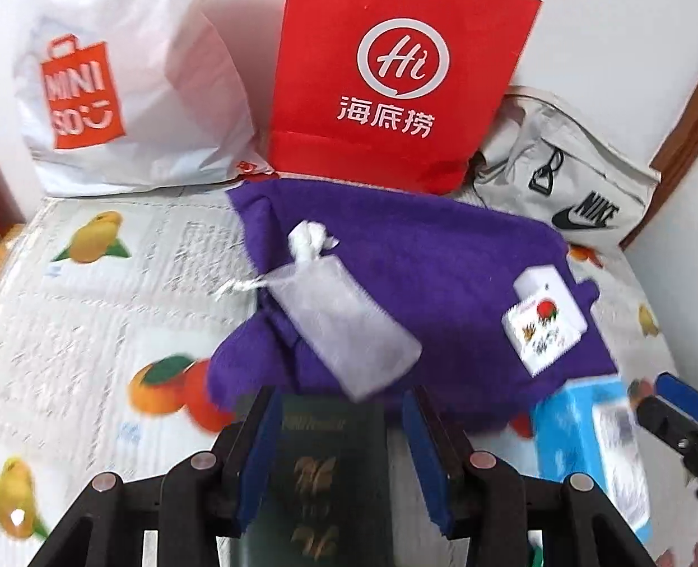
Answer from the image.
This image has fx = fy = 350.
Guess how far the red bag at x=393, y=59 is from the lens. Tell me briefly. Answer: Approximately 26.7 centimeters.
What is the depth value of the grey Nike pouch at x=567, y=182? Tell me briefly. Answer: Roughly 36.0 centimeters.
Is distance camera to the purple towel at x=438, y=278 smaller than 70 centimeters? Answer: yes
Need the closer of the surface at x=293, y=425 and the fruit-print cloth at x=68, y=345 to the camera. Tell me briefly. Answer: The closer one is the surface at x=293, y=425.
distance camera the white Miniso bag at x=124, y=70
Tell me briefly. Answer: I'd say 17.4 centimeters.
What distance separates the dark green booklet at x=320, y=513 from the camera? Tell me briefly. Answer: I'd say 12.9 centimeters.
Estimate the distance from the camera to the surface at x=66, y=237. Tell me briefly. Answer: 24.8 centimeters or so.
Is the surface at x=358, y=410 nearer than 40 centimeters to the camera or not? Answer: yes
